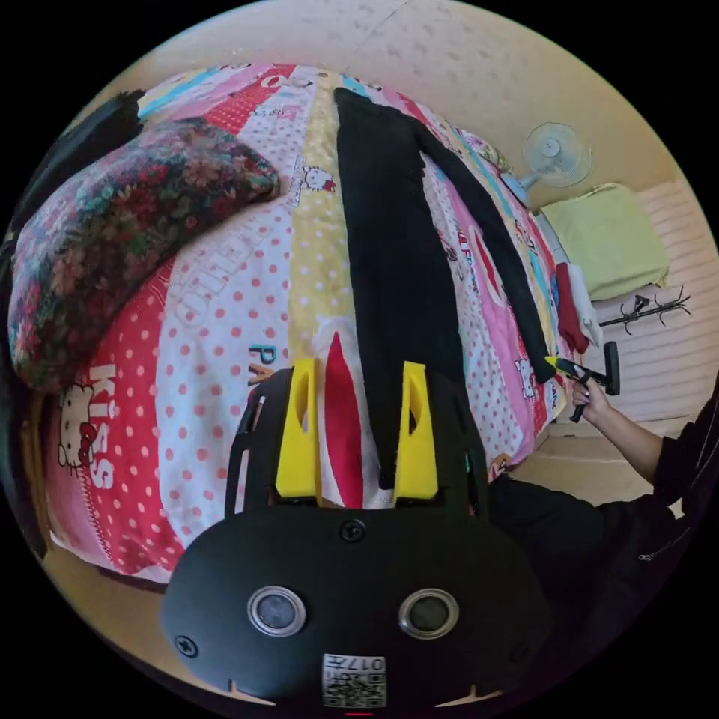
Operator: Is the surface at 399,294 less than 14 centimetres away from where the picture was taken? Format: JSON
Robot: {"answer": false}
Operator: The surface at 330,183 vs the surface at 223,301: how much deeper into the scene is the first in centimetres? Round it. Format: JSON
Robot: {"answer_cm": 7}
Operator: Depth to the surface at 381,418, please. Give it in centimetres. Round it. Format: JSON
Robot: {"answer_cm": 19}
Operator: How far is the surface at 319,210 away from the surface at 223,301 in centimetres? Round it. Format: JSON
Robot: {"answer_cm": 16}
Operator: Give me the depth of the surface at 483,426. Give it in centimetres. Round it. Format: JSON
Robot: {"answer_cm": 27}
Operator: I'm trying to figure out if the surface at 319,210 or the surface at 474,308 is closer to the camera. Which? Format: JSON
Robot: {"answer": "surface at 319,210"}
